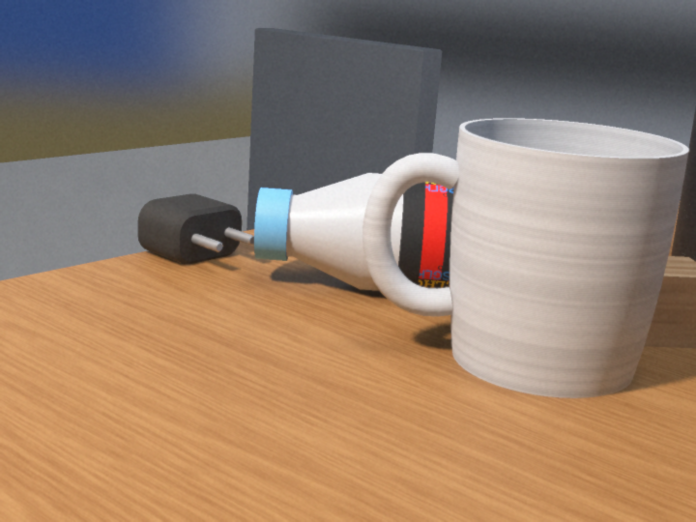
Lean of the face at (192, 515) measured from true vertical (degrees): 90
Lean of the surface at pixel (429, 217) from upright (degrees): 32
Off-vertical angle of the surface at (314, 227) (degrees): 14
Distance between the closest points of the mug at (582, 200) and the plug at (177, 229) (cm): 9.7
